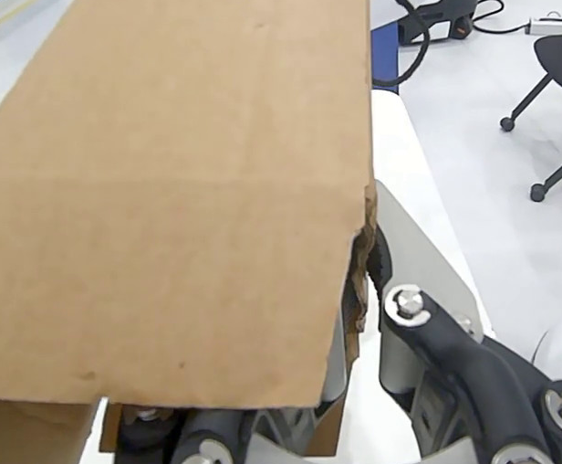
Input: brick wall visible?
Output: no
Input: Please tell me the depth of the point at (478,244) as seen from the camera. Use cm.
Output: about 128.7 cm
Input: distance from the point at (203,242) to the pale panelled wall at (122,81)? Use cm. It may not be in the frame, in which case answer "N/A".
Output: N/A
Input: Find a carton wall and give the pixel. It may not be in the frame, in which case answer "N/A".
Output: (173,170)
